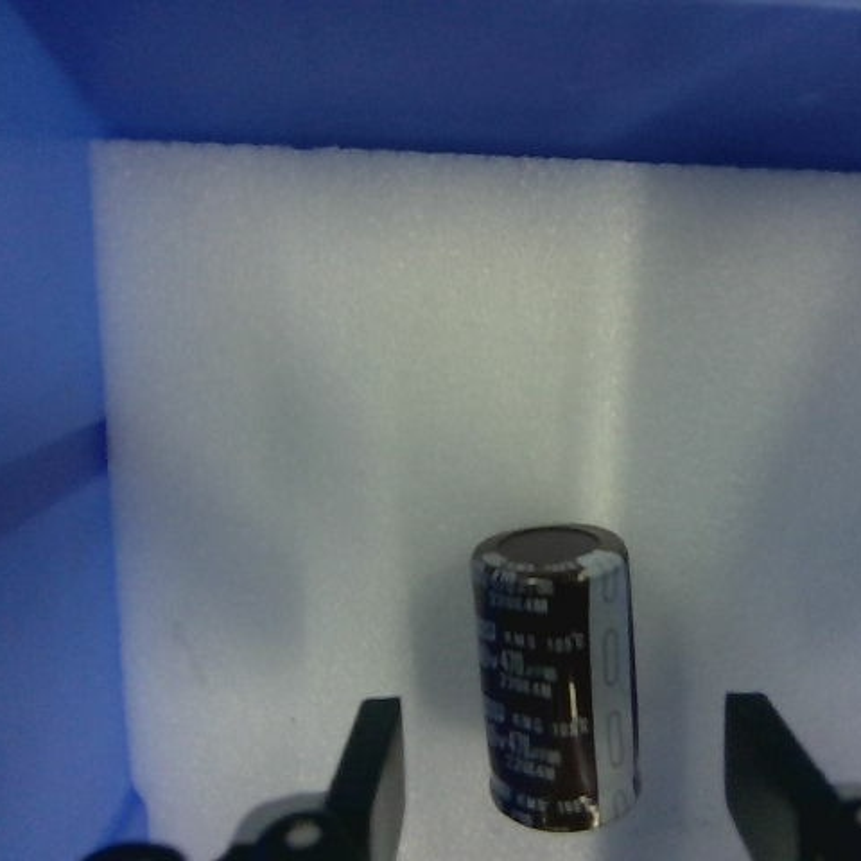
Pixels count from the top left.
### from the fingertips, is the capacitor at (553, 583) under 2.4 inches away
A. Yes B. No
A

